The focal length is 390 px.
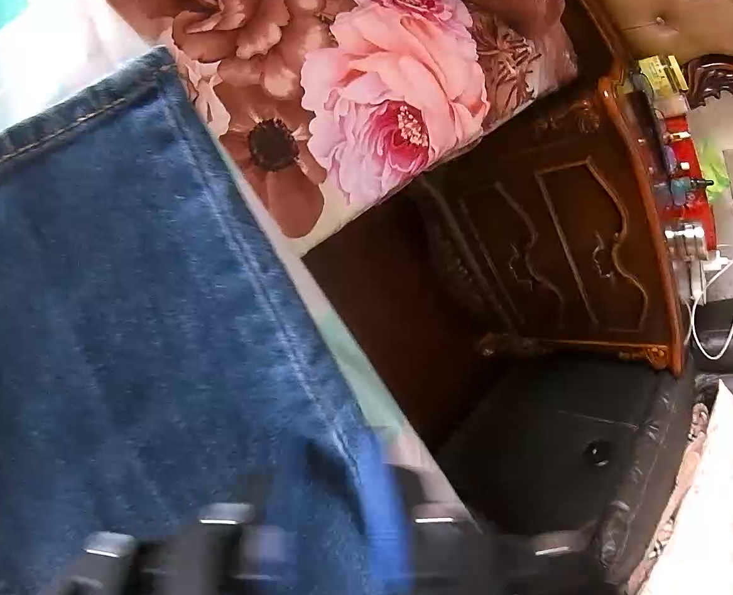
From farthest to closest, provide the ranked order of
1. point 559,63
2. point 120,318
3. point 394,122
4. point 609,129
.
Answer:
1. point 559,63
2. point 609,129
3. point 394,122
4. point 120,318

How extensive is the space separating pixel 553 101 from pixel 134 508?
0.654 meters

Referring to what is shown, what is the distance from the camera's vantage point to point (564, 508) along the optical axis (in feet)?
1.715

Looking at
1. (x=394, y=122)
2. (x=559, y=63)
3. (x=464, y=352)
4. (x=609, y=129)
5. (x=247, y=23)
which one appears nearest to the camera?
(x=247, y=23)

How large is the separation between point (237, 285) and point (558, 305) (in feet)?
2.387

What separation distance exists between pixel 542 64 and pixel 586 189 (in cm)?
21.5

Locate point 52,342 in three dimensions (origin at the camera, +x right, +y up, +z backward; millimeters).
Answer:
(-95, -10, -89)

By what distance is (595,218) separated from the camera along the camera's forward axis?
53.1 centimetres

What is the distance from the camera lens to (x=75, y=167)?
0.306ft

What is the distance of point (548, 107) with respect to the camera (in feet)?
1.613

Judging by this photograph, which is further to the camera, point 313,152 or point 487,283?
point 487,283

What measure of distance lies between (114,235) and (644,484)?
0.712m

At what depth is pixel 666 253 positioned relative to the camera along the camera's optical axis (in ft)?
1.593

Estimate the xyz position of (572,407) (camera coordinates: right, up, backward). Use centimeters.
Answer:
(43.0, -21.1, -69.7)

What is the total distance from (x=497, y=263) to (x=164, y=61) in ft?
2.424

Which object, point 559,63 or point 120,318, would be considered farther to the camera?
point 559,63

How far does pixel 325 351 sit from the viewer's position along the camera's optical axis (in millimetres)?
134

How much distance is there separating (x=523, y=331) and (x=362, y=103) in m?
0.697

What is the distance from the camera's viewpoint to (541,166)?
548mm

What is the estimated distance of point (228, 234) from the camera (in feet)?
0.394

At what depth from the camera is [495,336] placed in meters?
0.949

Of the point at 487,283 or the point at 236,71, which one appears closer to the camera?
the point at 236,71

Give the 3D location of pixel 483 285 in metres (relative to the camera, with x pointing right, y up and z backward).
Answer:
(0.262, 0.031, -0.841)
